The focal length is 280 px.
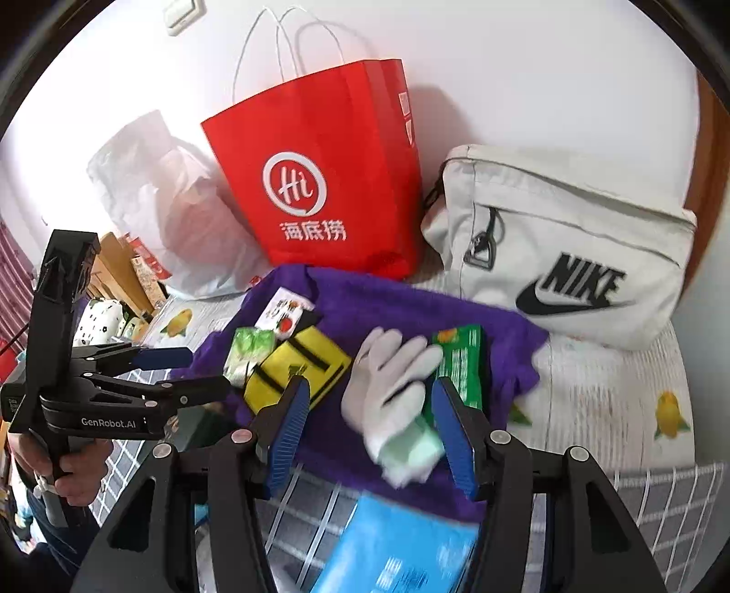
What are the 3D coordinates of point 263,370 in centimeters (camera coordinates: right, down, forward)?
(-11.2, 6.3, 27.5)

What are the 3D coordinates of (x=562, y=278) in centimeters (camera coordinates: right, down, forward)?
(18.5, -3.1, 22.5)

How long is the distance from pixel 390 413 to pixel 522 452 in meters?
0.15

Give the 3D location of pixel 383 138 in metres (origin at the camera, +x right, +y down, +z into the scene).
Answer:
(0.011, -0.160, 0.227)

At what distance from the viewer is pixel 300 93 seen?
0.662 ft

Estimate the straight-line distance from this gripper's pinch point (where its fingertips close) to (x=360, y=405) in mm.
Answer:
123

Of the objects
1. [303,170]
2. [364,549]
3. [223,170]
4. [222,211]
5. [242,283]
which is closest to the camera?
[364,549]

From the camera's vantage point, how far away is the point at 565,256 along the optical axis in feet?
0.71

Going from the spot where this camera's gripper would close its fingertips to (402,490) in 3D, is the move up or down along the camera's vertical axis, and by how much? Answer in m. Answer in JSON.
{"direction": "down", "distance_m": 0.099}

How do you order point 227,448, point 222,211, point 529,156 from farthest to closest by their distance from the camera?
point 222,211, point 529,156, point 227,448

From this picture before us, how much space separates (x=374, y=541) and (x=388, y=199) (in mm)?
298

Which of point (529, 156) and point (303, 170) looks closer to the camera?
point (529, 156)

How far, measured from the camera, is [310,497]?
0.701 ft

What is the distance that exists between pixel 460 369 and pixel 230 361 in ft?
0.84

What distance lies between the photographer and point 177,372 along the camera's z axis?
270 mm

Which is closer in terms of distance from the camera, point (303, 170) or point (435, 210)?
point (303, 170)

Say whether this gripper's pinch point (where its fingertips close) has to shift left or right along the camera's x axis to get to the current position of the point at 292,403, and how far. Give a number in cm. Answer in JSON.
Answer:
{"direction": "left", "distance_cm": 3.0}

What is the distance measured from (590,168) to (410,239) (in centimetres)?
23.3

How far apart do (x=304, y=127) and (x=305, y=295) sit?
21.7cm

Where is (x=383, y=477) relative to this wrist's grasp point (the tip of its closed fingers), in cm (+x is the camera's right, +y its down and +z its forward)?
(0.9, 9.4, 6.3)

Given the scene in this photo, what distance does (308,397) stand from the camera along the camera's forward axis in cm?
11.6

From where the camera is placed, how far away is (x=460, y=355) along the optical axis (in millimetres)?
264

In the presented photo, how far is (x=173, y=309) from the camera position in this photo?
1.475ft

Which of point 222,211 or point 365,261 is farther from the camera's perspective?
point 222,211

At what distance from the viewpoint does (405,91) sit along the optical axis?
247 mm

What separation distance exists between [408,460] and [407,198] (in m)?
0.27

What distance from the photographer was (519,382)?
0.22 m
